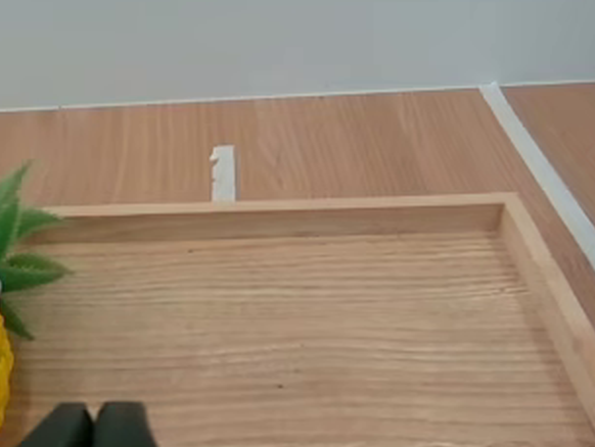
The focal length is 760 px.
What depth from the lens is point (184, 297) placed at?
1.026 ft

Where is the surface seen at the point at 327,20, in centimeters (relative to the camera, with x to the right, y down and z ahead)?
(1.7, -11.9, 45.4)

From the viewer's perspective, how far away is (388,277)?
1.067 feet

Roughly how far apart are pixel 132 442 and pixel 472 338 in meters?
0.220

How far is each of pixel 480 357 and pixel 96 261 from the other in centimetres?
16.3

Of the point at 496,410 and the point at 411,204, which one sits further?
the point at 411,204

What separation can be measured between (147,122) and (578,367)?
27.9cm

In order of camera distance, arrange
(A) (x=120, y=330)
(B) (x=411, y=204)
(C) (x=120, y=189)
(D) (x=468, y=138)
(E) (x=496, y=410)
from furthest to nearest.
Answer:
(D) (x=468, y=138)
(C) (x=120, y=189)
(B) (x=411, y=204)
(A) (x=120, y=330)
(E) (x=496, y=410)

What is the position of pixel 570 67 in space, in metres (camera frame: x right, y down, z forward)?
(0.163, -0.095, 0.489)

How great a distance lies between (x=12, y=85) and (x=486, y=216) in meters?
0.294

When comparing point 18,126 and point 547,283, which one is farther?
point 18,126

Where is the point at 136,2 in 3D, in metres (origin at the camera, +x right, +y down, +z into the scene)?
(-0.094, -0.128, 0.434)

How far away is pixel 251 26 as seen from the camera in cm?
45.0

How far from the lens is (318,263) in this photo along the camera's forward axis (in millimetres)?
332

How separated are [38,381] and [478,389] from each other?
0.521 feet

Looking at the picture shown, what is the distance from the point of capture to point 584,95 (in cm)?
48.0

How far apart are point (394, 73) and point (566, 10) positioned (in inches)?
4.01

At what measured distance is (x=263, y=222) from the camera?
34.2 centimetres

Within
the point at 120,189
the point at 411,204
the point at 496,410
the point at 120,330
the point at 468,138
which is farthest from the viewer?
the point at 468,138

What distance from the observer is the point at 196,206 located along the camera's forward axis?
1.113ft

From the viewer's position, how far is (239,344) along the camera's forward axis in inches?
11.47

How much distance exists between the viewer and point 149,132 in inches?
17.48

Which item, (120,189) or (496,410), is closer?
(496,410)
